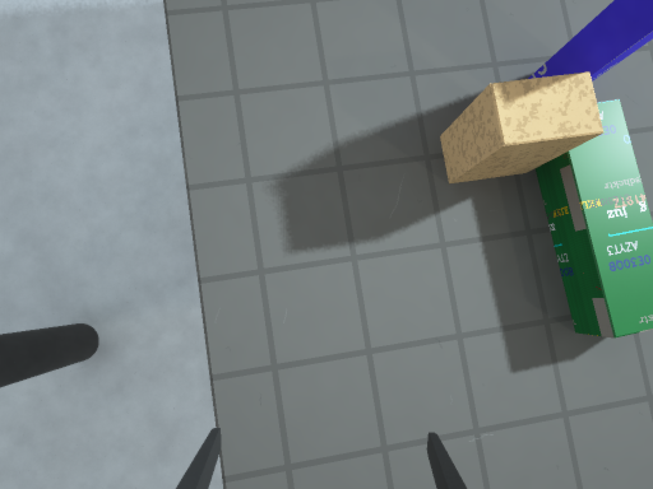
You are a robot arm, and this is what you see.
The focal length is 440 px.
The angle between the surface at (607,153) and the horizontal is 0°.
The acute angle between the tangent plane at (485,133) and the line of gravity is 0°.
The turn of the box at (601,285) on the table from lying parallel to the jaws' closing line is 78°.
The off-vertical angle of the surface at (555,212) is 0°.
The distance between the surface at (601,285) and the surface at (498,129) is 4.3 in.
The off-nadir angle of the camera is 8°.
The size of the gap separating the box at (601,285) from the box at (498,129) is 0.2 in.
